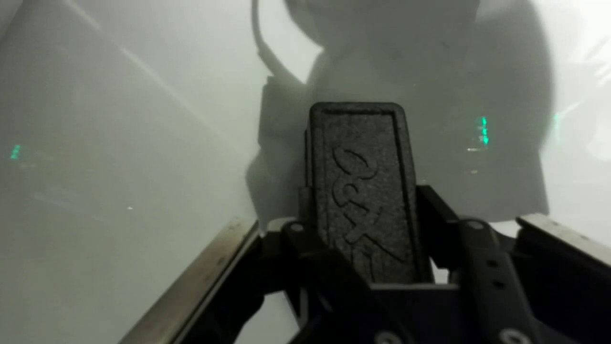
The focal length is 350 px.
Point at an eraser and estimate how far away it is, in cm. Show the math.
Pixel: (362, 144)
Endpoints: (311, 202), (415, 185)
Size in the image = √((415 − 311)² + (202 − 185)²) = 105 px
Actual size ≈ 4.7 cm
Distance = focal length × actual size / size in the image = 350 × 4.7 / 105 = 15.7 cm
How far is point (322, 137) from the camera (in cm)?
16.4
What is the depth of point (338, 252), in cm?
10.1
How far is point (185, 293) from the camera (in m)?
0.090
